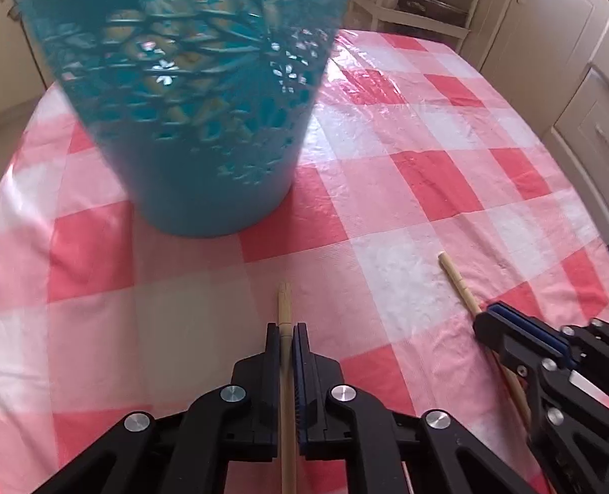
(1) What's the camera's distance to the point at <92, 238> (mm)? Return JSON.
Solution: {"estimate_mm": 137}
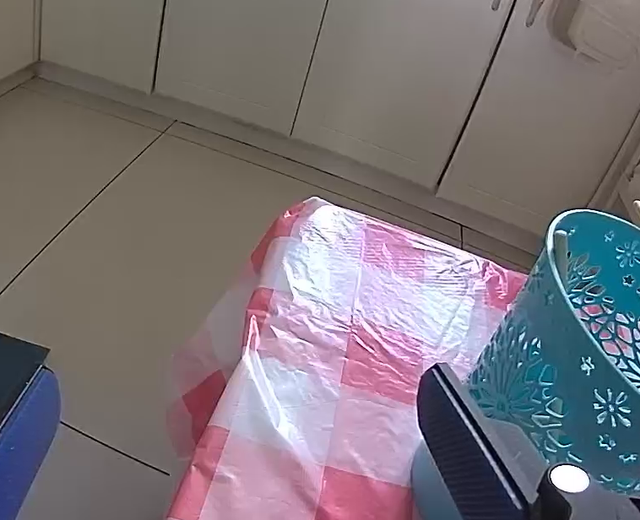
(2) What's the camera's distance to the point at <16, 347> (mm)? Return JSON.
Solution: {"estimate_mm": 680}
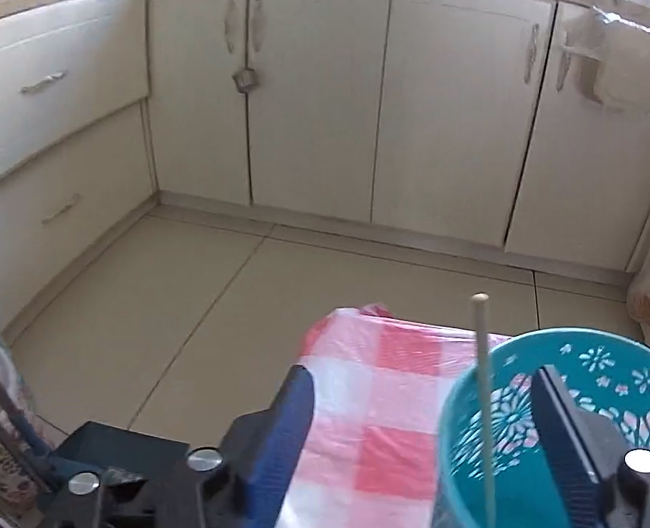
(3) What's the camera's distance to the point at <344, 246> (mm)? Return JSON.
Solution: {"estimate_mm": 1249}
